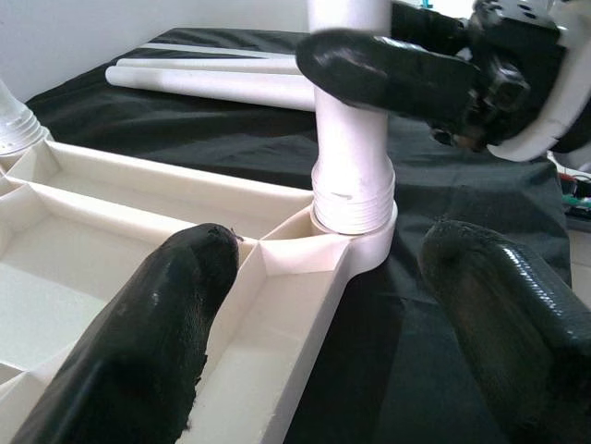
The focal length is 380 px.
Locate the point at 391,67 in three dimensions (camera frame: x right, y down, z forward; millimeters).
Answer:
(32, -52, 131)

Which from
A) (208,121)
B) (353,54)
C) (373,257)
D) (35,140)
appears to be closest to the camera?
(353,54)

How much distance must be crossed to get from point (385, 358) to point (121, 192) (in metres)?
0.24

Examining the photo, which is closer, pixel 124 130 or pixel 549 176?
pixel 549 176

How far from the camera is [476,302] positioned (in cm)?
7.4

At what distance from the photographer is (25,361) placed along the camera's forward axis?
0.657 ft

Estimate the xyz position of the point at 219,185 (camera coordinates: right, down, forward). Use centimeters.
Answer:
(-6.0, -2.3, 27.6)

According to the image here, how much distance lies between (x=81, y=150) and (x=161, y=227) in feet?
0.41

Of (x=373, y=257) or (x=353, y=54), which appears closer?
(x=353, y=54)

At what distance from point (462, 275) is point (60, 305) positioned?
0.792 ft

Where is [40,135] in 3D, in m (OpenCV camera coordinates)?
(-0.217, -0.066, 0.308)

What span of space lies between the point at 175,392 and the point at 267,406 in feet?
0.39

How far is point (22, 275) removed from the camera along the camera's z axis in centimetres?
25.0

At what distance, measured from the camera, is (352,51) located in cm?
13.3

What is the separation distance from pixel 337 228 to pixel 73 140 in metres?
0.32

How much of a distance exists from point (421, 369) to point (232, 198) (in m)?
0.17

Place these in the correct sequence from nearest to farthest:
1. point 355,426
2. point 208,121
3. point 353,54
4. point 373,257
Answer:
point 353,54
point 355,426
point 373,257
point 208,121

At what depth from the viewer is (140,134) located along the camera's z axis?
383 millimetres

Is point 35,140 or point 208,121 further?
point 208,121

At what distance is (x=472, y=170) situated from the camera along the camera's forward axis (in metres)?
0.32

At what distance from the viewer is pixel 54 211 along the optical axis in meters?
0.28

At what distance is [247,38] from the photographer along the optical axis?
23.41 inches

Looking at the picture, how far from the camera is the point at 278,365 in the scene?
0.588 ft
